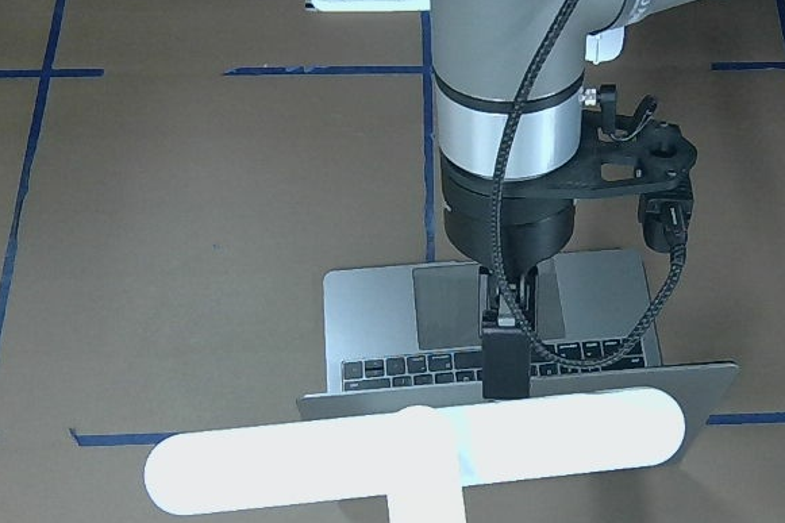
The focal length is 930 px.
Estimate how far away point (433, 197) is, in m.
0.93
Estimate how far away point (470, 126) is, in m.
0.45
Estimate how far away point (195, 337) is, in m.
0.86
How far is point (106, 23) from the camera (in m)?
1.00
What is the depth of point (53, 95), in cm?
96.5
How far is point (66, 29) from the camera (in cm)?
99.9
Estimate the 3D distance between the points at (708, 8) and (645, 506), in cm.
57.7
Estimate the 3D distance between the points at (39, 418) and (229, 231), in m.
0.24
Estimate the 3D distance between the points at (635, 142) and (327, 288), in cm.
44.8
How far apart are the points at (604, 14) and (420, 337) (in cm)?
47.4
